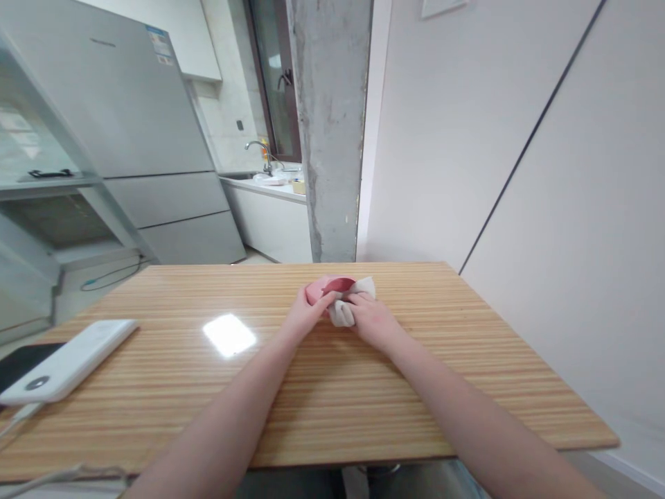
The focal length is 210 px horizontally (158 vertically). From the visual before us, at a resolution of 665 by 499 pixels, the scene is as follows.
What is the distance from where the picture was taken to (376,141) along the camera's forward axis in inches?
23.24

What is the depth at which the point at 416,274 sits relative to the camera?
549mm

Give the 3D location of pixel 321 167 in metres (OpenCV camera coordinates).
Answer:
(-0.034, -0.366, 0.719)

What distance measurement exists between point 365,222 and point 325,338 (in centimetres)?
53.3

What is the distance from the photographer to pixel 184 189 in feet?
4.230

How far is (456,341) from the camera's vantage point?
37.3cm

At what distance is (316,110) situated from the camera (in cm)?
61.2

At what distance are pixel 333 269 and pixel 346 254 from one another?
27.2 cm

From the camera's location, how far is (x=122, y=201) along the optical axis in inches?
46.59

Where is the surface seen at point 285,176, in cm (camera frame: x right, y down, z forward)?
(-28.1, -58.3, 130.0)

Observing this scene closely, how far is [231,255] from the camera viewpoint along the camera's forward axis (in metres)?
1.709

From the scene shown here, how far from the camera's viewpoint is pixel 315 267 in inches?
24.46

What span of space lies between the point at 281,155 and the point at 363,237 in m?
1.685

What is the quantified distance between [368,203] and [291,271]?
39.4 cm

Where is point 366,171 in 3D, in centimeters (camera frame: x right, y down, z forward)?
(10.5, -31.0, 63.2)

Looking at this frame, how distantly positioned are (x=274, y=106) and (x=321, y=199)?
158.7 cm

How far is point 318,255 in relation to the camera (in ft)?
3.409

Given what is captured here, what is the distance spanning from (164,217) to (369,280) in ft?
4.654
